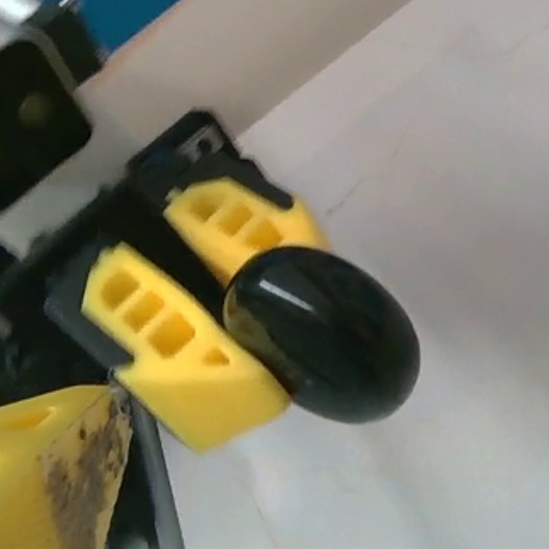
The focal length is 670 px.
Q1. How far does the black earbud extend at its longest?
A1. 4.6 cm.

